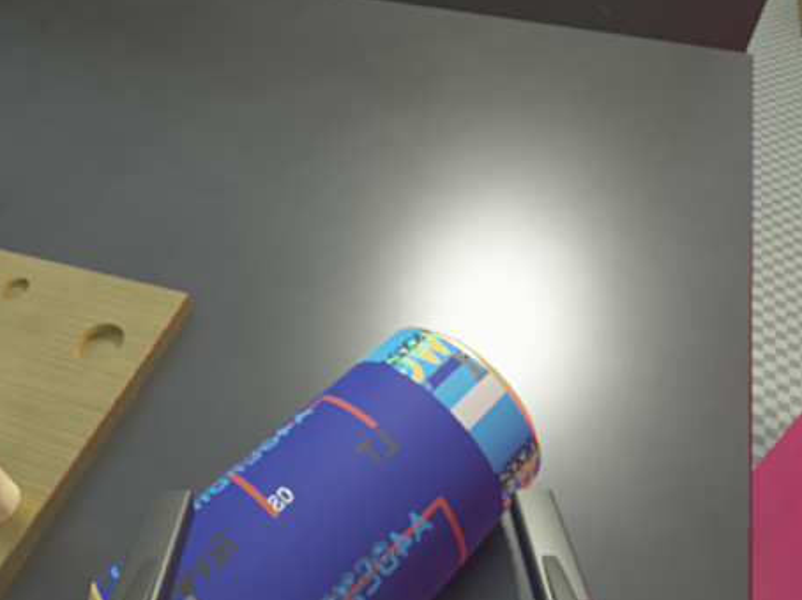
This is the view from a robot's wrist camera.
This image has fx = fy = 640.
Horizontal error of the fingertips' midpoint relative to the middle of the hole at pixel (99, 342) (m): 0.150 m
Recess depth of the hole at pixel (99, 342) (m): 0.005 m
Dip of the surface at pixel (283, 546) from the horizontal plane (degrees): 11°
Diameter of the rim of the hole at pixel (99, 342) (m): 0.020 m
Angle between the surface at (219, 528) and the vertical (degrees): 73°
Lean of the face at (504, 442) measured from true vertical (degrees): 41°
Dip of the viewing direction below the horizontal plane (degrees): 49°
